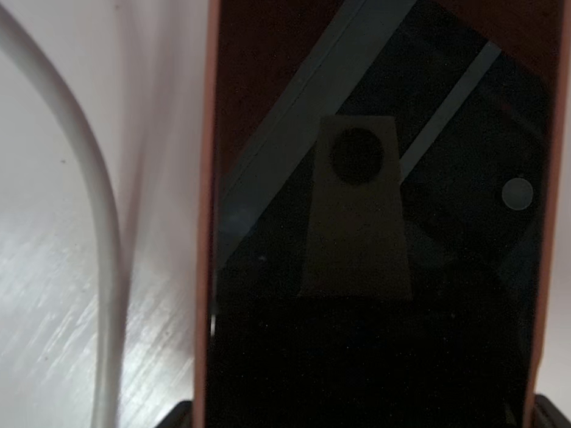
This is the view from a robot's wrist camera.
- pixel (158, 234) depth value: 11.1 cm
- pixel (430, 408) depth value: 8.5 cm
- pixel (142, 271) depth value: 11.3 cm
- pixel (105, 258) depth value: 11.2 cm
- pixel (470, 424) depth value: 8.4 cm
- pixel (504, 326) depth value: 8.1 cm
